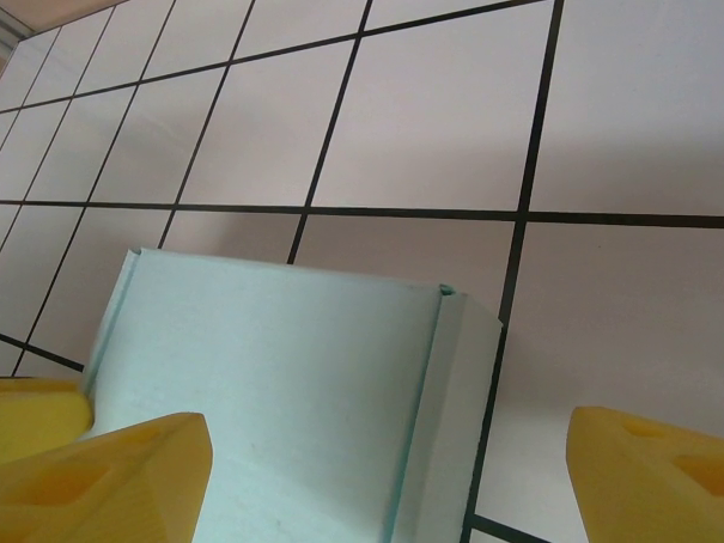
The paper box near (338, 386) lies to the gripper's left.
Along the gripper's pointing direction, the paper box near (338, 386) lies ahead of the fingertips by 3.3 cm.
